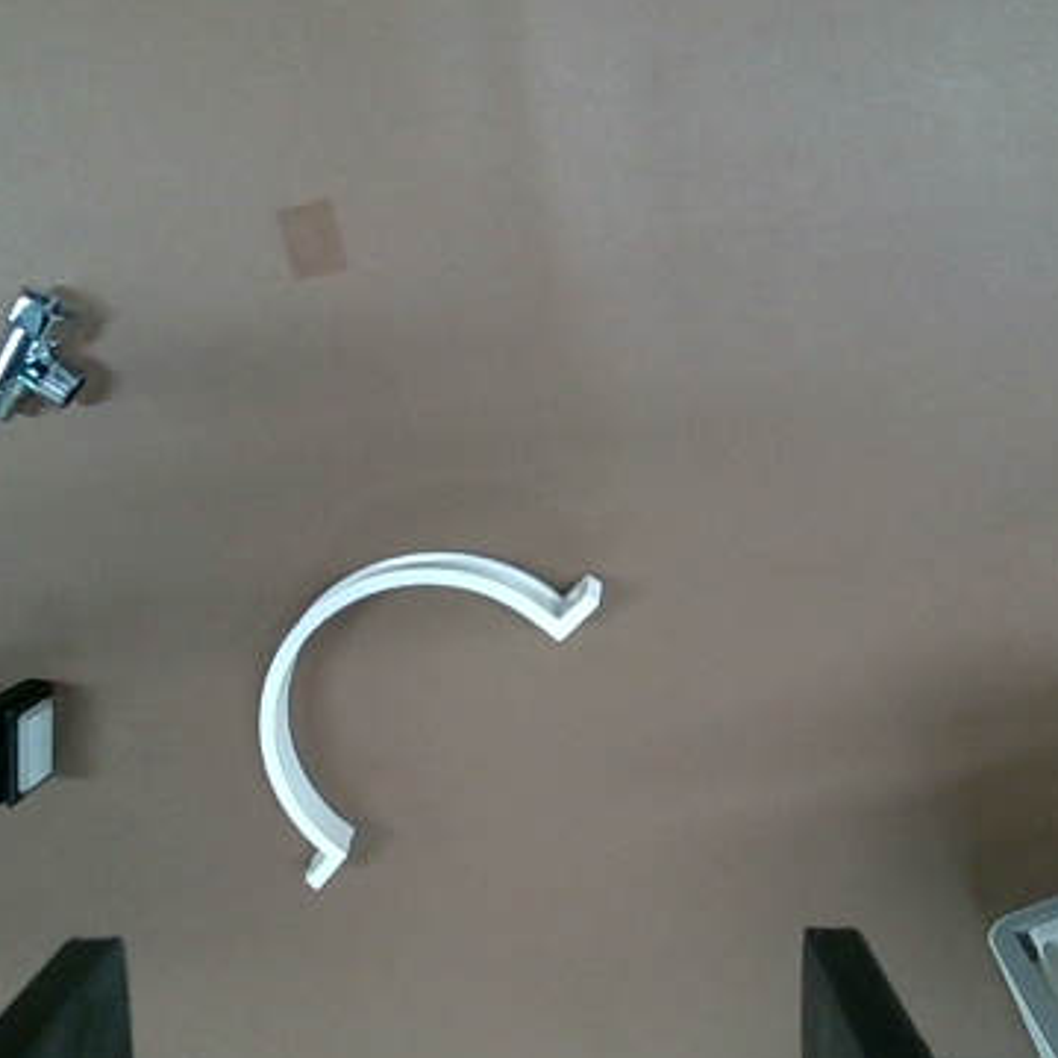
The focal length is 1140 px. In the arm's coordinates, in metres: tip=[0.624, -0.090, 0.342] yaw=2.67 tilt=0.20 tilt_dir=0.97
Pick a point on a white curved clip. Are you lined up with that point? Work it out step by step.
White curved clip: at (315, 624)
Where the gripper would land: (541, 438)
Error right in the picture ≈ -0.101 m
Error up in the picture ≈ -0.080 m
Picture right, in the arm's axes = (cos(yaw), sin(yaw)) = (cos(2.67), sin(2.67)) = (-0.891, 0.454)
Picture up, in the arm's axes = (-sin(yaw), cos(yaw)) = (-0.454, -0.891)
Move = error right * picture right + error up * picture up = -0.101 * (-0.891, 0.454) + (-0.080) * (-0.454, -0.891) = (0.126, 0.025) m
New position = tip + move = (0.624, -0.090) + (0.126, 0.025) = (0.750, -0.065) m
Distance to move = sqrt(0.126^2 + 0.025^2) = 0.128 m
Lined up (within 0.02 m)? 0.128 >= 0.02, so no
